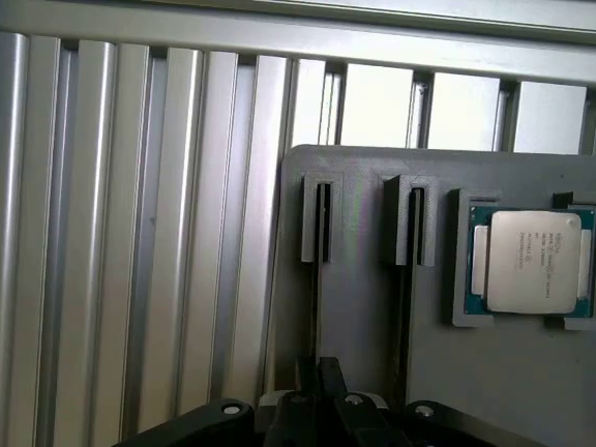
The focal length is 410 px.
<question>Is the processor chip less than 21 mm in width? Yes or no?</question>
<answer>no</answer>
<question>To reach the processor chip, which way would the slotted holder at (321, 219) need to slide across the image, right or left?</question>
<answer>right</answer>
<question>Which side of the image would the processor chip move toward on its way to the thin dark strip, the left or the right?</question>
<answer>left</answer>
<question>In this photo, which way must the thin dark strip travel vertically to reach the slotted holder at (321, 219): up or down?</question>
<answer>up</answer>
